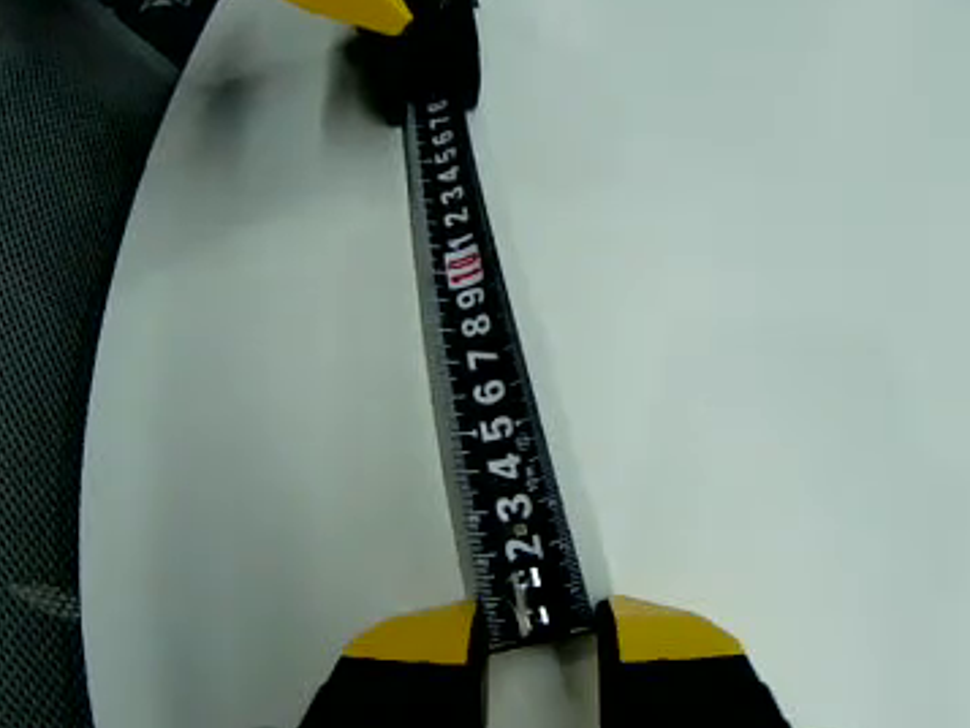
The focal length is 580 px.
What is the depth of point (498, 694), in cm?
11.7
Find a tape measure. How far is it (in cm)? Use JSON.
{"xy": [504, 495], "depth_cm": 12.6}
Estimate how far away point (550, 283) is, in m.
0.17
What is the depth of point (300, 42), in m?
0.26
